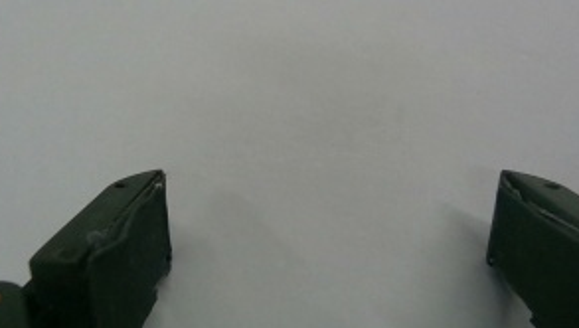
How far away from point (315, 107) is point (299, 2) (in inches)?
1.77

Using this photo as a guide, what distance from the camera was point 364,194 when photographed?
12.5 cm

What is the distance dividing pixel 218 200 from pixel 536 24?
13.1 cm

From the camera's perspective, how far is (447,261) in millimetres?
116

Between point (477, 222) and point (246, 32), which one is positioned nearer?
point (477, 222)

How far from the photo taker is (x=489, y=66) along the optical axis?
0.147 meters

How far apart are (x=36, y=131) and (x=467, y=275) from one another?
0.127m

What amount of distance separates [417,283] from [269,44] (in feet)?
0.293

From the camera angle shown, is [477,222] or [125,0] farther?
[125,0]

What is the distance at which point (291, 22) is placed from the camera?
152 mm

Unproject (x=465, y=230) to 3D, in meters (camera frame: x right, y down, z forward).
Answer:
(0.050, 0.019, 0.120)

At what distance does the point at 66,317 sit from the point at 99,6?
12.0 cm

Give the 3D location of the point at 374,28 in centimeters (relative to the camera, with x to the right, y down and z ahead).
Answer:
(3.0, -4.8, 15.2)

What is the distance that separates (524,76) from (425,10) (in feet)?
0.137

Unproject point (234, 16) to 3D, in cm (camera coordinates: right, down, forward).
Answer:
(-1.9, -5.1, 15.1)

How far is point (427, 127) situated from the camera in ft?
0.440

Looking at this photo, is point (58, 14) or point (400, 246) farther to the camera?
point (58, 14)

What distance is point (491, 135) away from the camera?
13.4 centimetres

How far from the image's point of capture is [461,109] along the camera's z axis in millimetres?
137

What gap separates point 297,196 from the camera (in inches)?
4.87

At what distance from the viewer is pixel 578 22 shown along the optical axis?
6.15 inches
